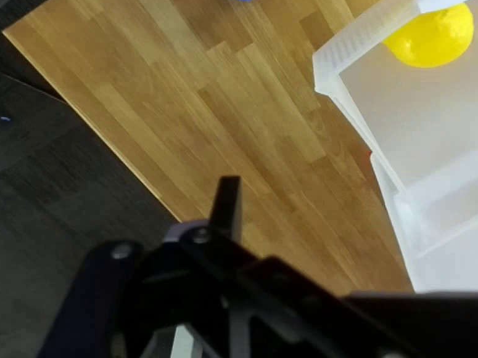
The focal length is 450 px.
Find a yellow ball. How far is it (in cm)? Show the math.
Location: (428, 42)
Opposite edges: (391, 51), (473, 28)
Size in the image = sqrt((473 - 391)**2 + (51 - 28)**2) = 85 px
Physical size ~ 5.8 cm
Depth = focal length * physical size / size in the image = 450 * 5.8 / 85 = 30.7 cm
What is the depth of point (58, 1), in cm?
49.2
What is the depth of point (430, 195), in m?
0.433
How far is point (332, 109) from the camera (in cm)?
56.8
